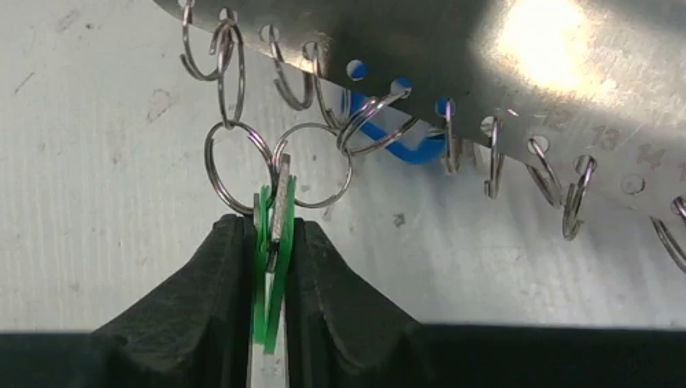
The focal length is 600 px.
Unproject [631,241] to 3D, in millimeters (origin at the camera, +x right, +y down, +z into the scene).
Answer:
(78, 13, 172)

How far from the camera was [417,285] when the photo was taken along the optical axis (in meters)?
0.18

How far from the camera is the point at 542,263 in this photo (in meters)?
0.17

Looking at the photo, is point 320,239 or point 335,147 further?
point 335,147

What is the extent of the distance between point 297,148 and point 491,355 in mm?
165

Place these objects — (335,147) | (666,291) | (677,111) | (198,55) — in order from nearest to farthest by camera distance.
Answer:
(677,111), (666,291), (335,147), (198,55)

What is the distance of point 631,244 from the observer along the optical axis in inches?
6.75

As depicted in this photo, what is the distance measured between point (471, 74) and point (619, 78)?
1.10 inches

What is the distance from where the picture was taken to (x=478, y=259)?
17.8 centimetres

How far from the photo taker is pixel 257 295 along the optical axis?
0.12 meters

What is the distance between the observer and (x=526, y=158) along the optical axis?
13.0 cm

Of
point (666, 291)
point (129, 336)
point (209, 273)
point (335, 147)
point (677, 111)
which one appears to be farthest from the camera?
point (335, 147)

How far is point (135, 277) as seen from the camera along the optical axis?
199 mm

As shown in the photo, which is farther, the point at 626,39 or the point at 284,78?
the point at 284,78

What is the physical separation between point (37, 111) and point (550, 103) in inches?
7.38

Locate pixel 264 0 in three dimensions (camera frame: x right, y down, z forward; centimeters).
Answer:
(-1.7, -4.1, 12.4)

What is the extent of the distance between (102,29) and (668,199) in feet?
0.64

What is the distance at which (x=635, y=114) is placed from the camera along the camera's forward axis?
0.404ft

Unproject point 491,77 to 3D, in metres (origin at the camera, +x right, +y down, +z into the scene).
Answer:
(0.030, -0.024, 0.125)

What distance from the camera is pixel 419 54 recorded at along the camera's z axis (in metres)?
0.12

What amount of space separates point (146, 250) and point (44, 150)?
61 mm
